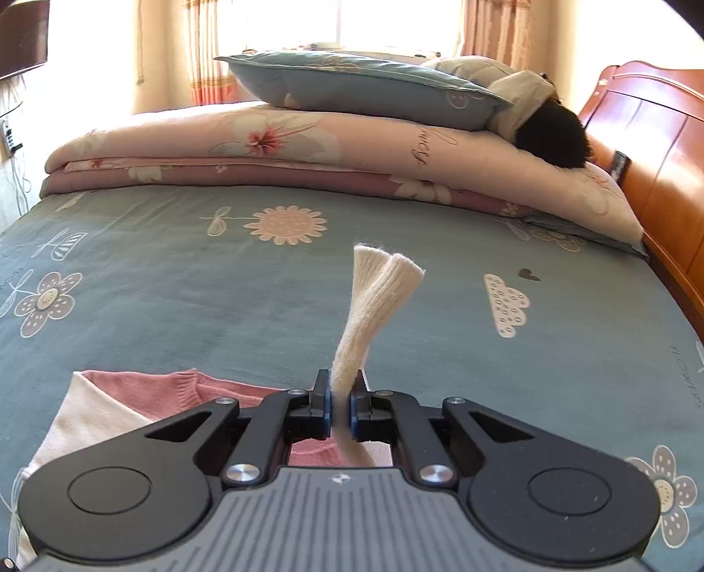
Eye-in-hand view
(1) How far into the scene is the point at (453, 438), counting from the camera, in centimeters?
Solution: It's 7.8 cm away.
(2) Where along the depth axis is the point at (414, 259), counting from the camera, in centimeters?
Solution: 50.9 cm.
(3) Is the distance from the camera to the point at (559, 63) smaller than the distance from the camera to the folded quilt @ (308, 145)? (yes/no)
Solution: no
(4) If I'm looking through this camera, how far away is the point at (250, 356), in centimeters?
Solution: Close to 35.6 cm.
(5) What is the depth value of the point at (109, 313), in centimeters?
Solution: It's about 39.1 cm away.
(6) Is the point at (501, 265) at a shallower depth than the point at (370, 119)? (yes/no)
Solution: yes
(7) Say how far the point at (109, 313) is from the folded quilt @ (308, 145). I need it in centimeters.
Solution: Looks like 49.4 cm.
(8) Determine the distance from the point at (370, 119) to the point at (453, 438). I need it in centimeters.
Solution: approx 68.6 cm
